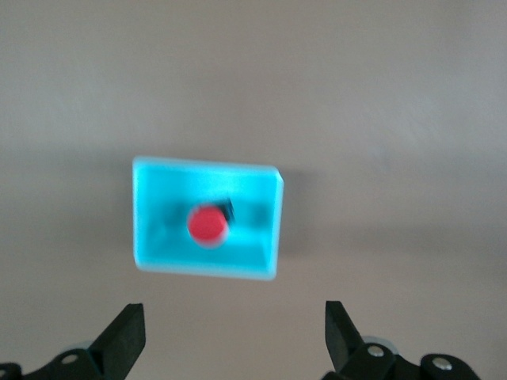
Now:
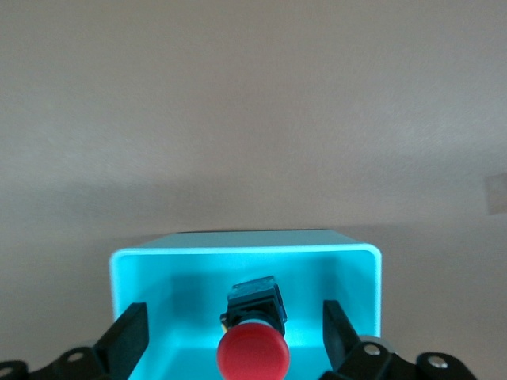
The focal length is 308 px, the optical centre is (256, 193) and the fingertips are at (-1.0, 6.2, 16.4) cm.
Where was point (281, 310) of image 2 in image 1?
[230, 213]
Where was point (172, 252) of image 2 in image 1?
[169, 168]
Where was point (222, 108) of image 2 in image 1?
[207, 86]
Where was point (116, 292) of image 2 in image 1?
[135, 189]
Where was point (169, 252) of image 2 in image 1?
[168, 169]
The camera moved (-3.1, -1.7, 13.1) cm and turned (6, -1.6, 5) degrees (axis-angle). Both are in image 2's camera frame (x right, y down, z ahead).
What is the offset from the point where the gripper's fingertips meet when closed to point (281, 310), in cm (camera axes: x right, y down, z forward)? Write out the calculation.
In image 1: (230, 213)
Lens distortion: small
Corrected for the turn = (230, 213) rotated by (-6, 1.6, -5) degrees = (242, 247)
Shift in y = 247 − 310 = -63 px
Pixels from centre = 247 − 193 = 54 px
Depth = (focal length × move down − pixels from centre × move ahead) ÷ shift = (308 × (-1.7) − 54 × 13.1) ÷ (-63) = (-523.6 − 707.4) ÷ (-63) = -1231 ÷ (-63) = 19.5 cm
Right of the camera = (x − centre x) × depth ÷ focal length = (281 − 256) × 19.5 ÷ 308 = 1.6 cm
Down from the camera = (y − centre y) × depth ÷ focal length = (310 − 193) × 19.5 ÷ 308 = 7.4 cm
From the fingertips = (right, down, depth) − fingertips = (1.6, 7.4, 19.5) − (-1.0, 6.2, 16.4) = (2.6, 1.2, 3.1) cm
Is that point where the fingertips would close? no
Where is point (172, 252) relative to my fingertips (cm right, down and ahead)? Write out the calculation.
In image 1: (169, 168)
Lens distortion: small
Corrected for the turn = (169, 168) rotated by (-6, 1.6, -5) degrees = (178, 208)
Shift in y = 208 − 252 = -44 px
Pixels from centre = 208 − 193 = 15 px
Depth = (focal length × move down − pixels from centre × move ahead) ÷ shift = (308 × (-1.7) − 15 × 13.1) ÷ (-44) = (-523.6 − 196.5) ÷ (-44) = -720.1 ÷ (-44) = 16.4 cm
Right of the camera = (x − centre x) × depth ÷ focal length = (172 − 256) × 16.4 ÷ 308 = -4.5 cm
Down from the camera = (y − centre y) × depth ÷ focal length = (252 − 193) × 16.4 ÷ 308 = 3.1 cm
From the fingertips = (right, down, depth) − fingertips = (-4.5, 3.1, 16.4) − (-1.0, 6.2, 16.4) = (-3.5, -3.1, 0.0) cm
Is that point where the fingertips would close? no
